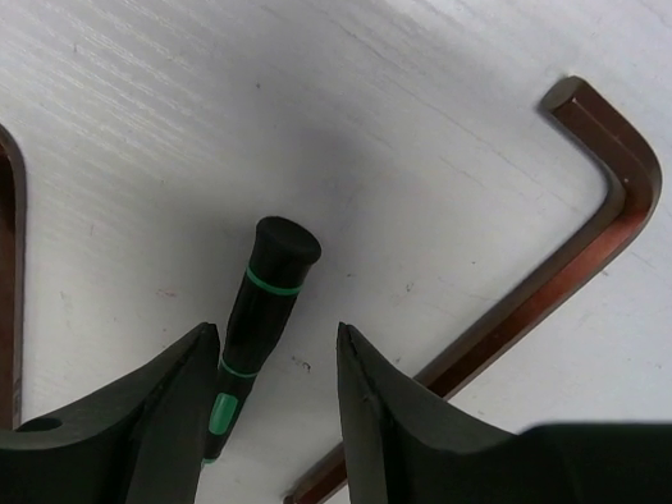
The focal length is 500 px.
### If a person looks straight into the lens, is the hex key at 574,105 on their left side relative to the stubby green-handled screwdriver at 287,250?
Options: yes | no
yes

### If the camera panned right, would the hex key at 574,105's distance from the centre of the view grow?
Options: no | yes
no

